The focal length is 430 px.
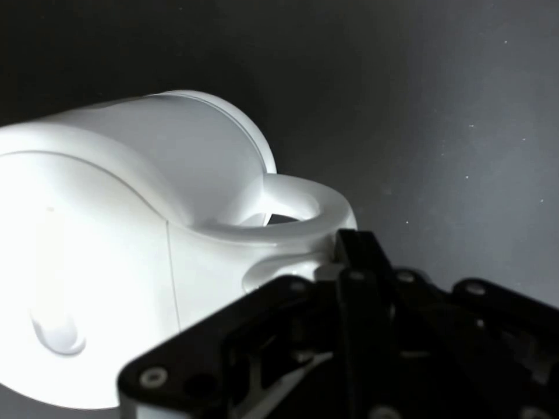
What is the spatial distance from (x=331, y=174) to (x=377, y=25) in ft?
0.355

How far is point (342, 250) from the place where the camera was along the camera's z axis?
153 millimetres

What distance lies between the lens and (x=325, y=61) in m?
0.301

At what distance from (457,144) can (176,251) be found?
230 mm

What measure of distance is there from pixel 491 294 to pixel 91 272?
14.5 cm

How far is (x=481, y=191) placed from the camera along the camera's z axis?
315 millimetres

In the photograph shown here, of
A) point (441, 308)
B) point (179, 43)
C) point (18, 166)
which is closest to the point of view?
point (441, 308)

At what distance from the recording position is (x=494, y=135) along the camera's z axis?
0.303 m

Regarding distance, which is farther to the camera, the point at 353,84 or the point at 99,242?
the point at 353,84

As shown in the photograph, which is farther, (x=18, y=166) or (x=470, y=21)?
(x=470, y=21)

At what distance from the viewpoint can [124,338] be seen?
0.593 ft

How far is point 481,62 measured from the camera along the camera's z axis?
0.952 feet

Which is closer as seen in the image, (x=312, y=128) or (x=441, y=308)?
(x=441, y=308)

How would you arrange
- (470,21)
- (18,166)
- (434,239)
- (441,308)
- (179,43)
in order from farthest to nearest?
(434,239) > (179,43) > (470,21) > (18,166) > (441,308)

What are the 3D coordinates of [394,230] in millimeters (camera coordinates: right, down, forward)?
(89, 16, 332)

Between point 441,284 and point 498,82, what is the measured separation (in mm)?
156

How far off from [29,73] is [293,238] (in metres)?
0.283

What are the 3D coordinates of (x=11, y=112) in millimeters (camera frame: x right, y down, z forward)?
(-212, -77, 340)

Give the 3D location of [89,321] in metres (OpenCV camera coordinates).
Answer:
(-0.080, 0.047, 0.181)

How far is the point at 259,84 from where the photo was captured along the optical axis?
0.311 meters

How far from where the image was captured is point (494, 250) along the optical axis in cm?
32.8

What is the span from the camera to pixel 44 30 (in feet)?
1.044

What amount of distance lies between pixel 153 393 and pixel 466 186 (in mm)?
290
